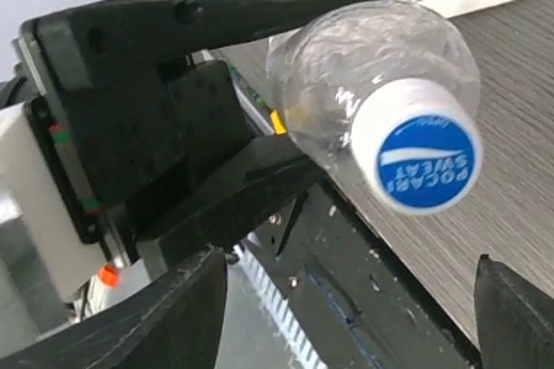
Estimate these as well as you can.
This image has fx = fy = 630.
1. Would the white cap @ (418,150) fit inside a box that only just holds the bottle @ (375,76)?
yes
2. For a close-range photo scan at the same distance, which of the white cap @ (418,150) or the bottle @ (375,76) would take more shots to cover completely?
the bottle
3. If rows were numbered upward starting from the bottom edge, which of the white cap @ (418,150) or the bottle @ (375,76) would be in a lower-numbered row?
the white cap
